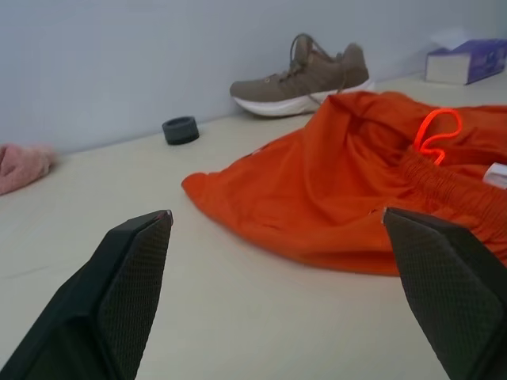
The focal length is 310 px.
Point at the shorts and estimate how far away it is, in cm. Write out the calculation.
Position in the image: (356, 190)
Endpoints: (182, 184), (486, 184)
Apparent size = 486 - 182 = 304 px
True size ≈ 30.0 cm
Distance from the camera = focal length * true size / apparent size = 310 * 30.0 / 304 = 30.6 cm
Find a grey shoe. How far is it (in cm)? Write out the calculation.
Position in the image: (305, 74)
Endpoints: (233, 100), (362, 52)
Apparent size = sqrt((362 - 233)^2 + (100 - 52)^2) = 138 px
True size ≈ 24.7 cm
Distance from the camera = focal length * true size / apparent size = 310 * 24.7 / 138 = 55.5 cm
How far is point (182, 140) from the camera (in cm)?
54.9
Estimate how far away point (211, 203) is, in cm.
32.9
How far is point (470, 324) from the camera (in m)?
0.064
